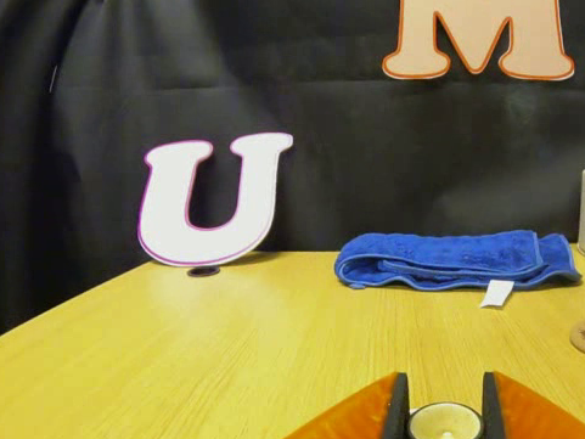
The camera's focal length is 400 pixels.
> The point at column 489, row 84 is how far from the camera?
0.586 metres
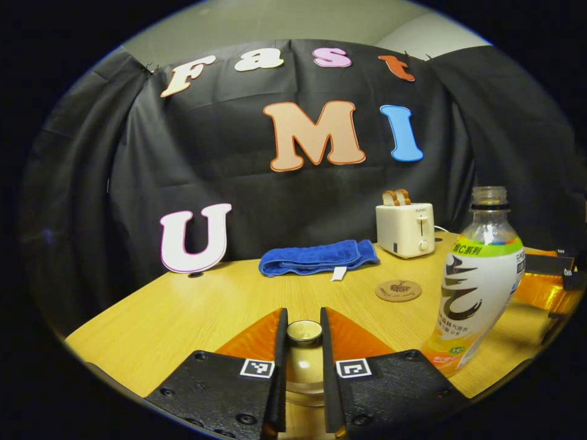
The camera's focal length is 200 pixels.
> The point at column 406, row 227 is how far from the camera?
0.450 metres
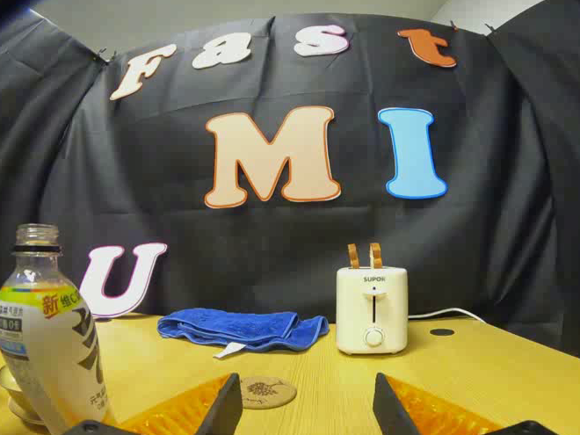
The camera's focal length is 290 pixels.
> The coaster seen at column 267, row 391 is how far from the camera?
0.301 metres
